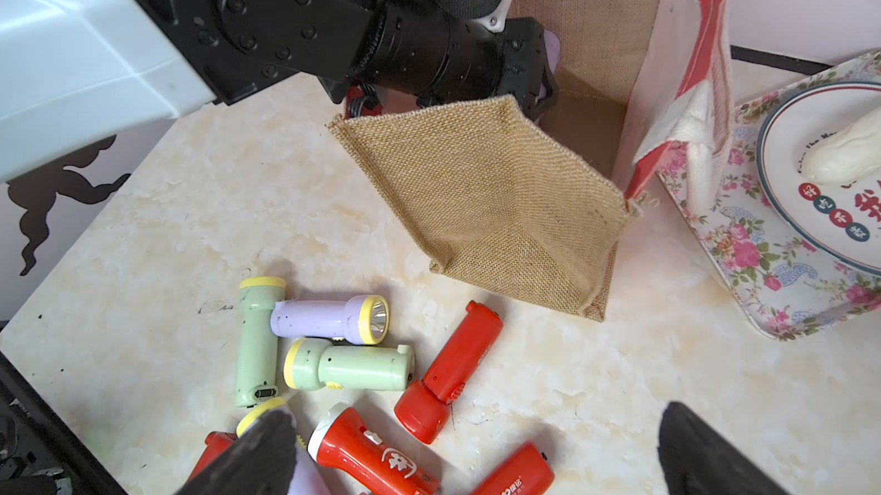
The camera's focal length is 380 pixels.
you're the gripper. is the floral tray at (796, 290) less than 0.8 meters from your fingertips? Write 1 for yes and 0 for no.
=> 1
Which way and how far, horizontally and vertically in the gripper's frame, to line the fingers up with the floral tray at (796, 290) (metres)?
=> 0.295 meters to the right; 0.125 meters down
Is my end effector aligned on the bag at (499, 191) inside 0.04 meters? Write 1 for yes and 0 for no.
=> 1
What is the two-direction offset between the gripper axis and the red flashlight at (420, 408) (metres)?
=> 0.050 meters to the left; 0.201 meters down
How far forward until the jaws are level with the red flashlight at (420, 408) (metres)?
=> 0.162 meters
